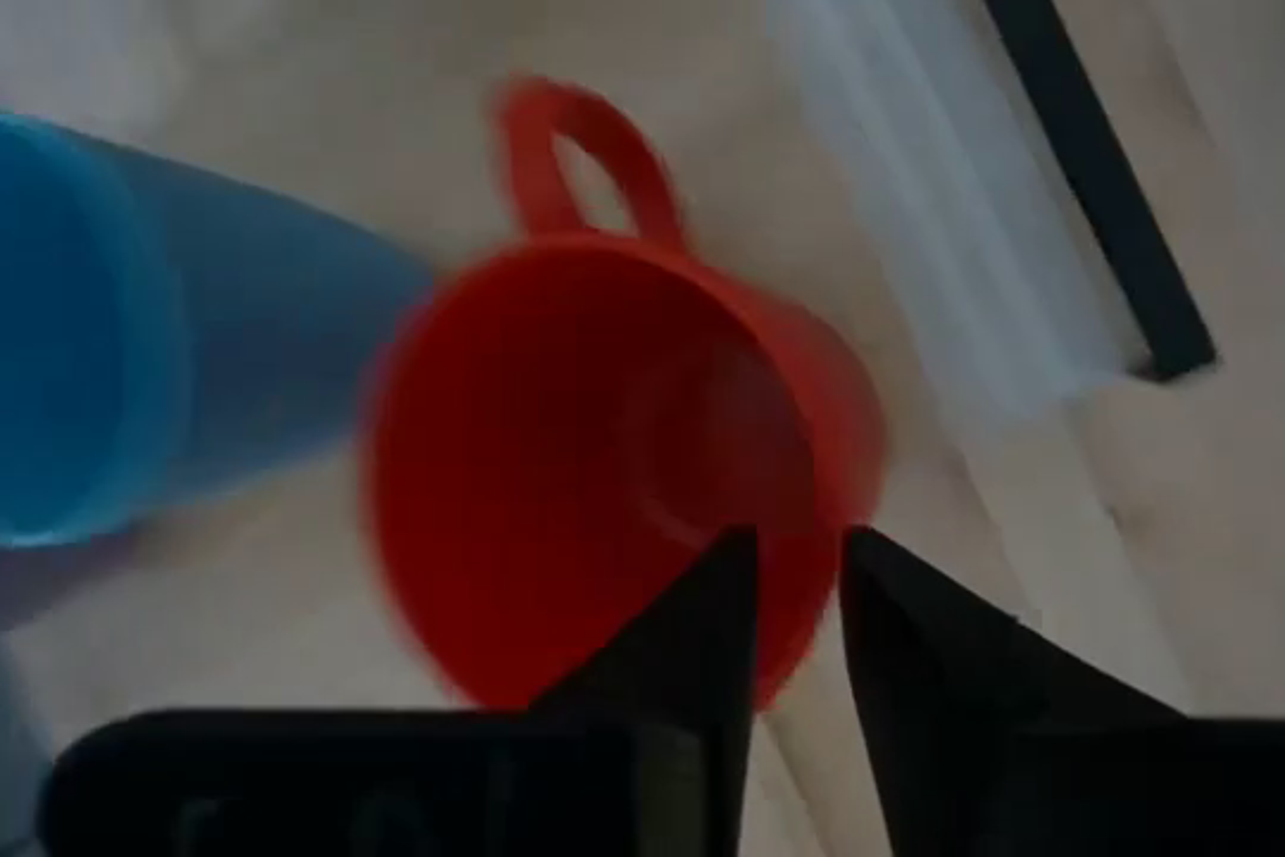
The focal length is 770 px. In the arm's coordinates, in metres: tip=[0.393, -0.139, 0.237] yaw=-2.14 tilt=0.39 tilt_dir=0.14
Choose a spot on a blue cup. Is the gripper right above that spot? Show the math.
Blue cup: pixel (191, 305)
Going straight down, the gripper lands at: (874, 493)
Error right in the image ≈ -0.110 m
Error up in the image ≈ 0.041 m
Image right, in the arm's axes = (cos(yaw), sin(yaw)) = (cos(-2.14), sin(-2.14)) = (-0.539, -0.842)
Image up, in the arm's axes = (-sin(yaw), cos(yaw)) = (0.842, -0.539)
Move = error right · image right + error up · image up = -0.110 · (-0.539, -0.842) + 0.041 · (0.842, -0.539) = (0.094, 0.071) m
New position = tip + move = (0.393, -0.139) + (0.094, 0.071) = (0.487, -0.068) m
Distance to move = √(0.094² + 0.071²) = 0.118 m
Lined up (within 0.02 m)? 0.118 ≥ 0.02, so no
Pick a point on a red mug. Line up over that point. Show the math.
Red mug: pixel (629, 408)
Going straight down, the gripper lands at: (874, 493)
Error right in the image ≈ -0.053 m
Error up in the image ≈ 0.022 m
Image right, in the arm's axes = (cos(yaw), sin(yaw)) = (cos(-2.14), sin(-2.14)) = (-0.539, -0.842)
Image up, in the arm's axes = (-sin(yaw), cos(yaw)) = (0.842, -0.539)
Move = error right · image right + error up · image up = -0.053 · (-0.539, -0.842) + 0.022 · (0.842, -0.539) = (0.047, 0.033) m
New position = tip + move = (0.393, -0.139) + (0.047, 0.033) = (0.440, -0.106) m
Distance to move = √(0.047² + 0.033²) = 0.057 m
Lined up before moving (within 0.02 m)? 0.057 ≥ 0.02, so no
